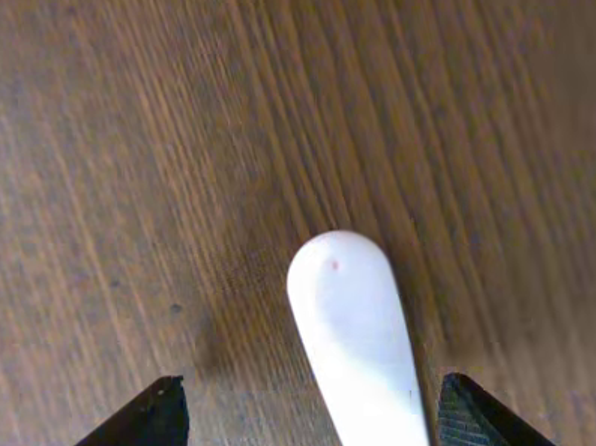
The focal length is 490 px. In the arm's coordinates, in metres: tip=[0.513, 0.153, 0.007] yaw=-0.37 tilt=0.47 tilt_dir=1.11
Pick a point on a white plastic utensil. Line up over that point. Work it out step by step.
White plastic utensil: pixel (343, 293)
Where the gripper would land: (309, 383)
Gap right in the image ~ 0.007 m
Gap up in the image ~ 0.020 m
Image right, in the arm's axes = (cos(yaw), sin(yaw)) = (cos(-0.37), sin(-0.37)) = (0.932, -0.362)
Image up, in the arm's axes = (-sin(yaw), cos(yaw)) = (0.362, 0.932)
Move = gap right * image right + gap up * image up = 0.007 * (0.932, -0.362) + 0.020 * (0.362, 0.932) = (0.014, 0.016) m
New position = tip + move = (0.513, 0.153) + (0.014, 0.016) = (0.527, 0.169) m
Length of the move = sqrt(0.014**2 + 0.016**2) = 0.021 m
Lined up before moving (within 0.02 m)? 0.021 >= 0.02, so no
